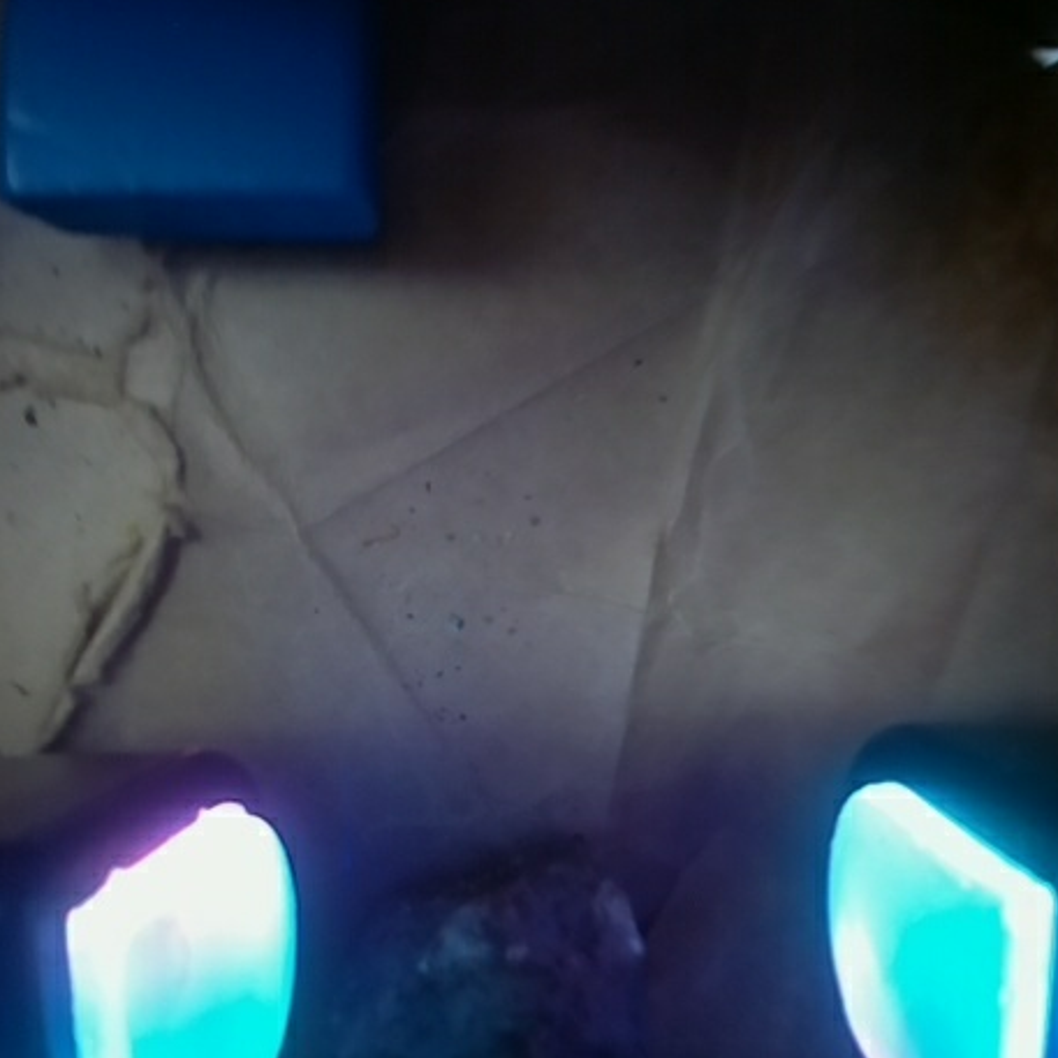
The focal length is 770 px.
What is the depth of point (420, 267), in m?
0.081
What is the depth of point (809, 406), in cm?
8.3
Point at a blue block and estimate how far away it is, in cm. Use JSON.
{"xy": [186, 103], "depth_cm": 5.8}
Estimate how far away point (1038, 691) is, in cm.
8.9
